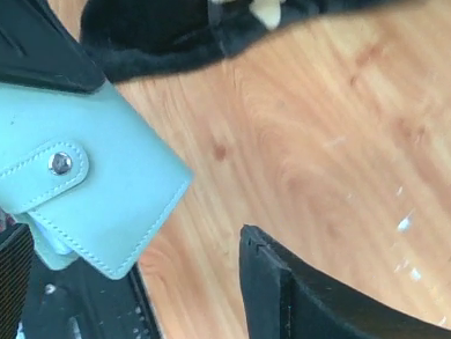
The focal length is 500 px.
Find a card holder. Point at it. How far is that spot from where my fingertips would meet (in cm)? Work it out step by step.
Where the fingertips would meet: at (135, 238), depth ≈ 14.9 cm
Card holder: at (79, 170), depth ≈ 21.4 cm
Ahead = object depth - fingertip depth = 21.4 - 14.9 = 6.5 cm
Right of the fingertips ≈ -2.7 cm
Down from the fingertips ≈ -2.1 cm
Straight-line distance = √(ahead² + right² + down²) = √(6.5² + (-2.7)² + (-2.1)²) = 7.3 cm
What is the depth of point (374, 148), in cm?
43.6
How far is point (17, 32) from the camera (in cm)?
22.0
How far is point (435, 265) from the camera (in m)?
0.386
